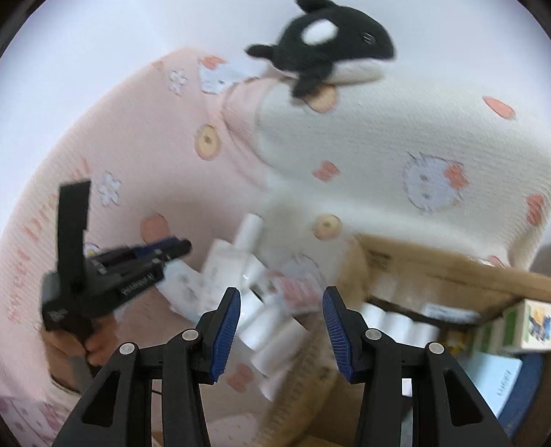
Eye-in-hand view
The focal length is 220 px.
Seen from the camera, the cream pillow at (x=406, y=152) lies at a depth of 26.0 cm.
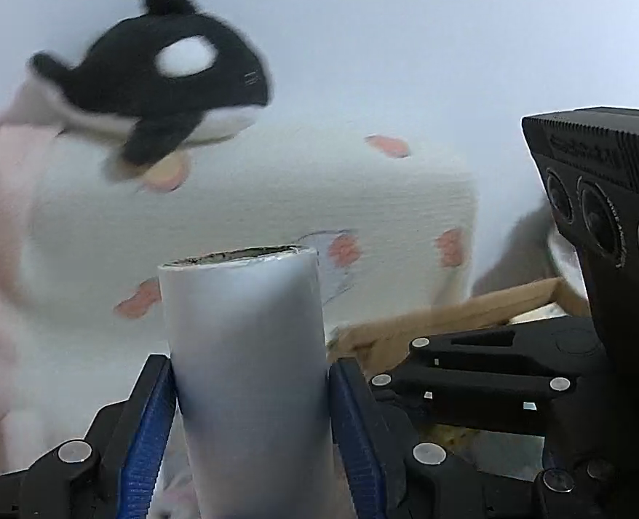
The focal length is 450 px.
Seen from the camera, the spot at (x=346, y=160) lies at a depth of 46.6 cm.
